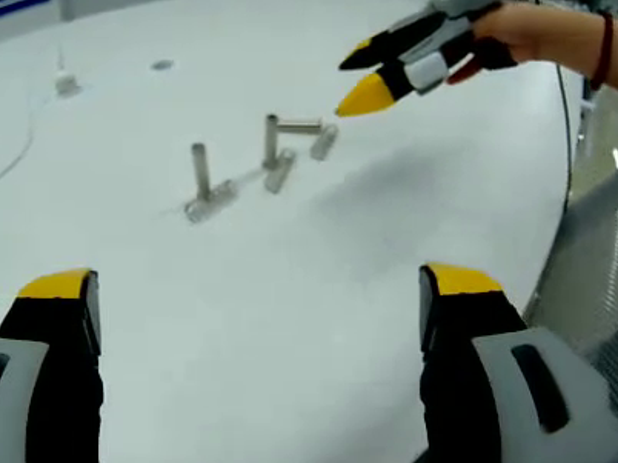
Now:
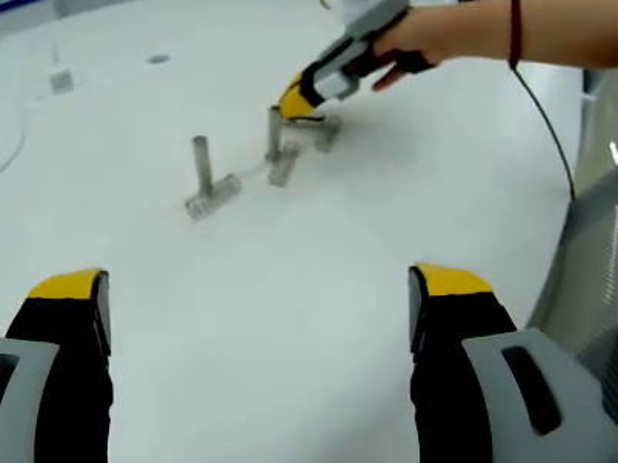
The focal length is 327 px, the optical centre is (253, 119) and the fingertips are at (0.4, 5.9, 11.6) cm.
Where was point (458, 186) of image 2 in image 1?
[455, 194]
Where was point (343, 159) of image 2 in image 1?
[339, 166]
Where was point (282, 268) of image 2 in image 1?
[276, 270]
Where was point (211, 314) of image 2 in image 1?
[206, 313]
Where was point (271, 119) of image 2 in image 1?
[267, 127]
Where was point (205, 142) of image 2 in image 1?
[203, 149]
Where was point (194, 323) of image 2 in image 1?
[189, 322]
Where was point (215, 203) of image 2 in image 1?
[213, 208]
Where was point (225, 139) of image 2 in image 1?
[223, 146]
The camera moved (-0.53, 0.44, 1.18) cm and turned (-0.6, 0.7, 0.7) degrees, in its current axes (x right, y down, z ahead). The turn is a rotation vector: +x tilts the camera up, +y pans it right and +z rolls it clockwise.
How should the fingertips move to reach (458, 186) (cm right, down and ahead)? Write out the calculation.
In image 1: (455, 194)
Lens distortion: too large to triangulate
Depth: about 27.7 cm
Right of the camera: about 20.6 cm
Down from the camera: about 6.8 cm
Offset = (right, down, depth) - fingertips = (20.6, 6.8, 27.7) - (0.4, 5.9, 11.6) = (20.2, 0.9, 16.1) cm
Between the fingers? no
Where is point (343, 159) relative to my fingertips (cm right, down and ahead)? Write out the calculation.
In image 1: (339, 166)
Lens distortion: small
With the camera's turn undone = (339, 166) rotated by (0.6, -0.7, -0.7) degrees = (335, 161)
Parallax in x = 335 - 343 = -8 px, too small to triangulate
Depth: about 32.0 cm
Right of the camera: about 9.1 cm
Down from the camera: about 4.1 cm
Offset = (right, down, depth) - fingertips = (9.1, 4.1, 32.0) - (0.4, 5.9, 11.6) = (8.7, -1.8, 20.4) cm
Between the fingers? no
